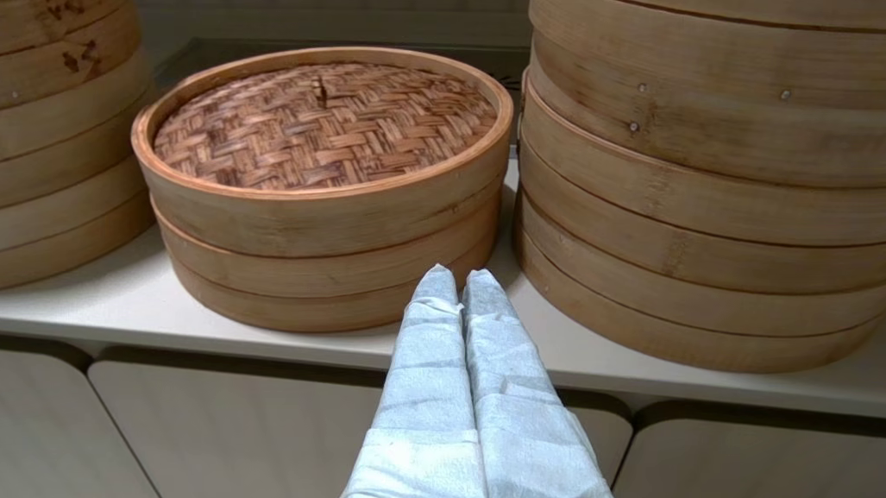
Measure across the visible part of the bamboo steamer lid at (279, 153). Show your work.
Physical size ≈ 23.7 cm
Endpoints: (140, 160), (508, 144)
Apparent size = √((508 − 140)² + (160 − 144)²) = 368 px
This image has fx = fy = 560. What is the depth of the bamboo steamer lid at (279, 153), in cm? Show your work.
Distance from the camera = focal length × physical size ÷ apparent size = 560 × 23.7 ÷ 368 = 36.1 cm
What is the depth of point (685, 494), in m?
0.42
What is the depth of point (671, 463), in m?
0.39
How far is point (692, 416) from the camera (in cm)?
36.2
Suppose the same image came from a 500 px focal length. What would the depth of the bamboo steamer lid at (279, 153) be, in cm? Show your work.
Distance from the camera = focal length × physical size ÷ apparent size = 500 × 23.7 ÷ 368 = 32.2 cm
